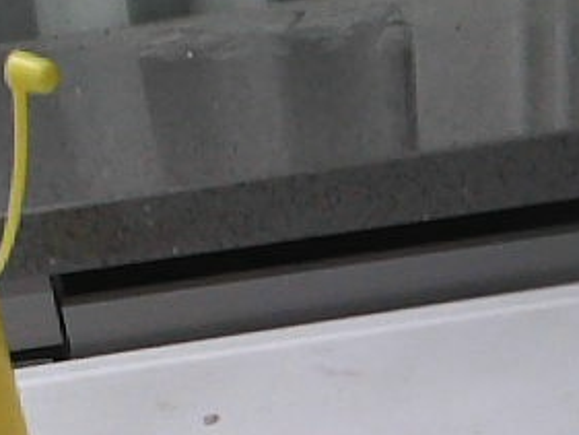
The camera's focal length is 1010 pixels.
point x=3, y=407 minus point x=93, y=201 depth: -218mm
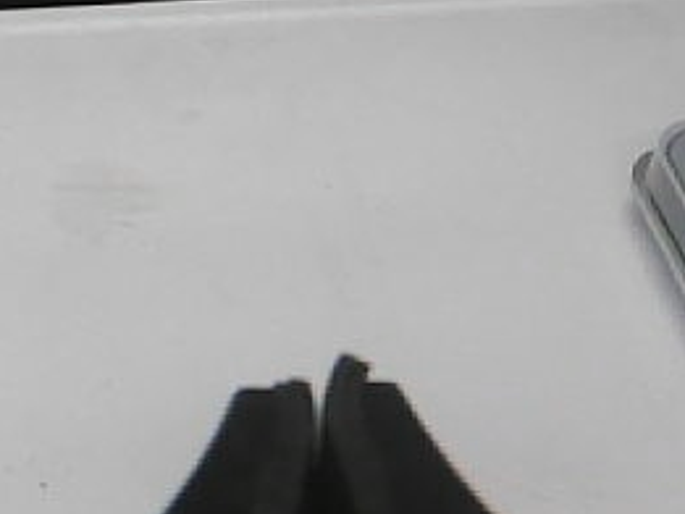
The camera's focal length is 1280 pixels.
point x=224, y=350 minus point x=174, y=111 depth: -88mm
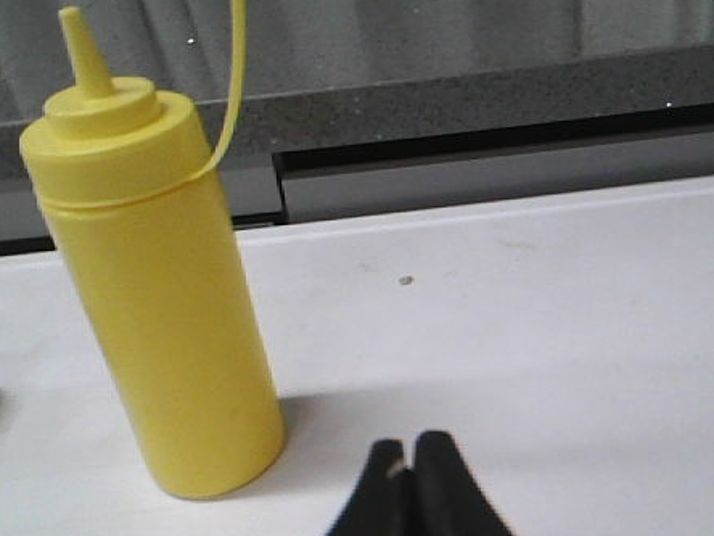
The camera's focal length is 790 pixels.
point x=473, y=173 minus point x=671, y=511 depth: 249mm
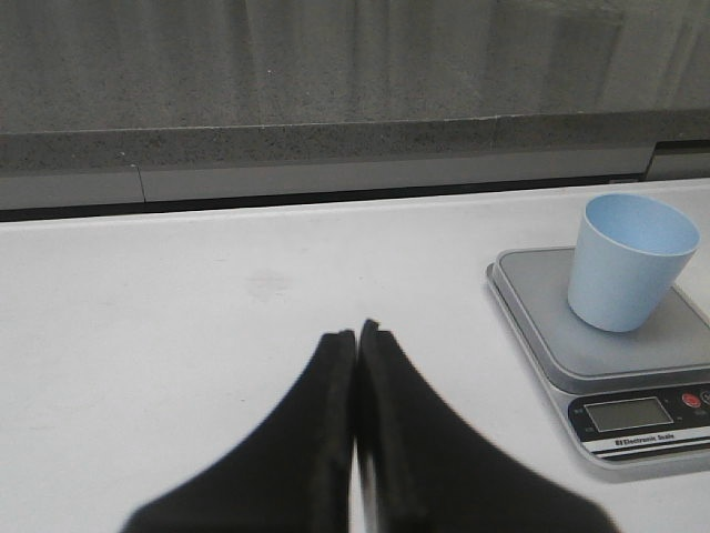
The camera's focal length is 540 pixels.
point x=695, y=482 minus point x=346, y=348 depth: 232mm
